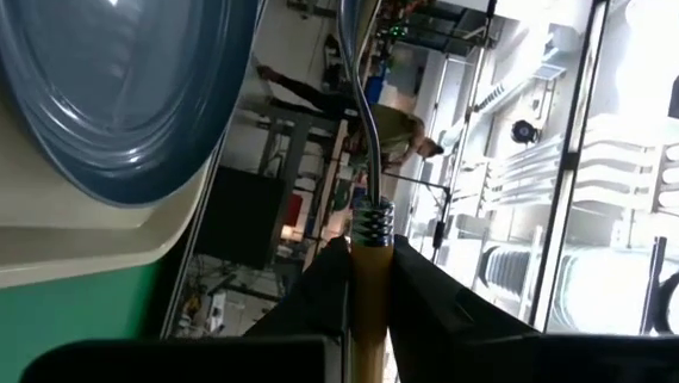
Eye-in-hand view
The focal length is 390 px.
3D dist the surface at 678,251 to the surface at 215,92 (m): 3.11
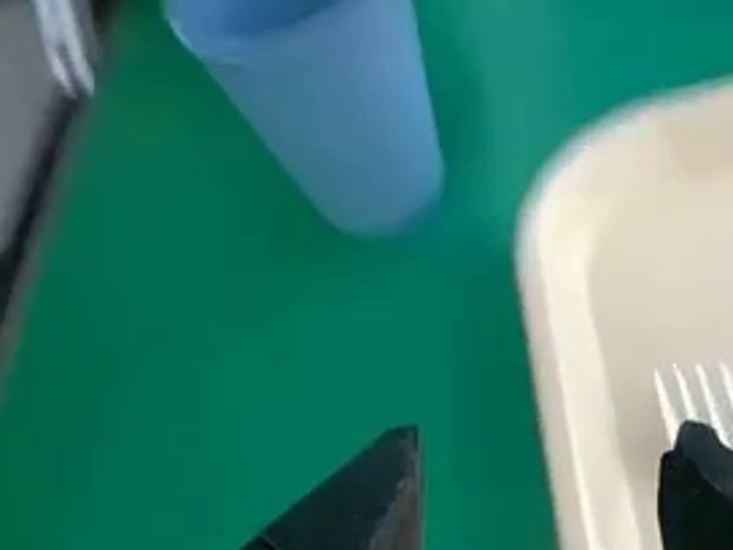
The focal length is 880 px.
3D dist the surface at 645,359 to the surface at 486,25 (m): 0.21
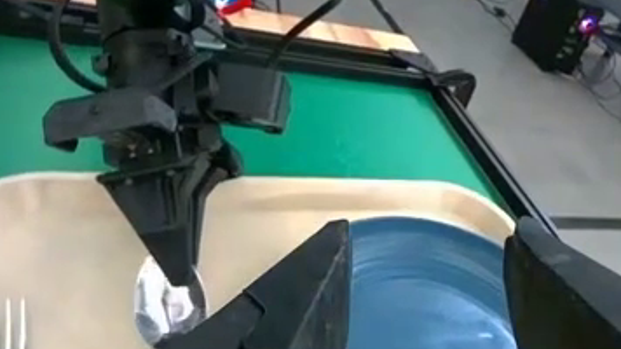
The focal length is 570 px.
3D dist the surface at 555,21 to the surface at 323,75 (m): 3.18
